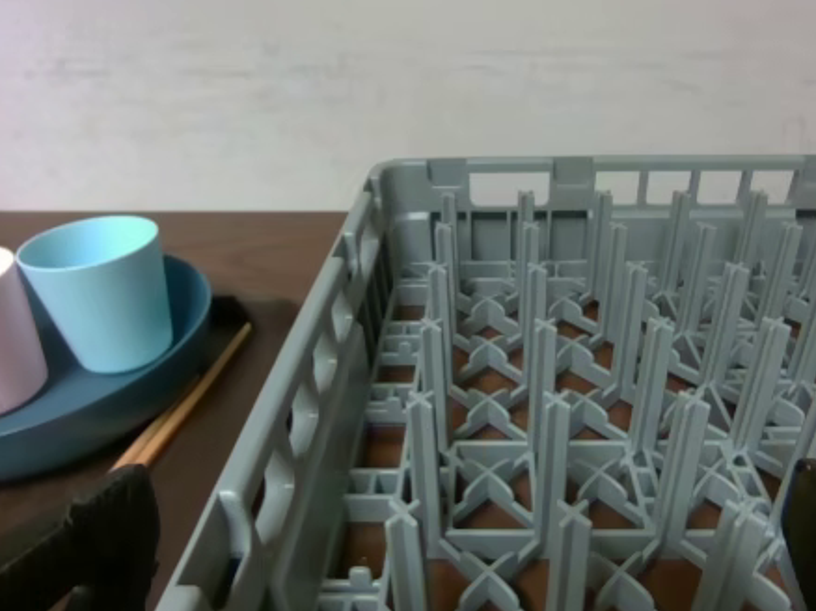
the wooden chopstick seen at x=161, y=429 L/R - Left
sideways alignment to the light blue cup - 211 mm to the left
